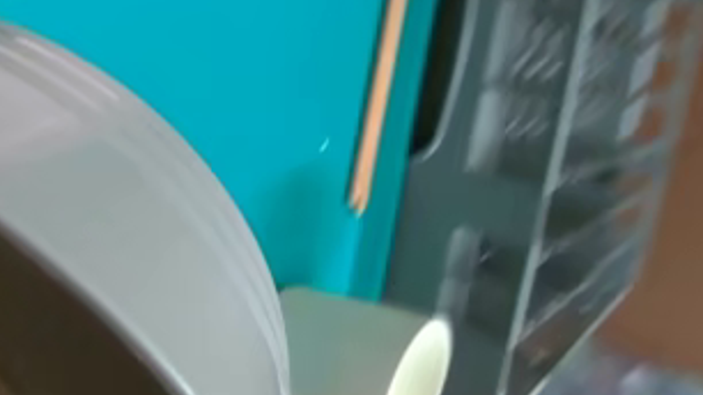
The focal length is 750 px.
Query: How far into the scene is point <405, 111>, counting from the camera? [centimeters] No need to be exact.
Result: 44 centimetres
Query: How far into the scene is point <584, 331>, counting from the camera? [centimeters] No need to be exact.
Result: 64 centimetres
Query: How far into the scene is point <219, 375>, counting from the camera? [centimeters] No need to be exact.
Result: 7 centimetres
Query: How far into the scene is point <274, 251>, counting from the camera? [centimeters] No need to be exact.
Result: 37 centimetres
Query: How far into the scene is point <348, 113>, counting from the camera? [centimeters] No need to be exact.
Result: 40 centimetres
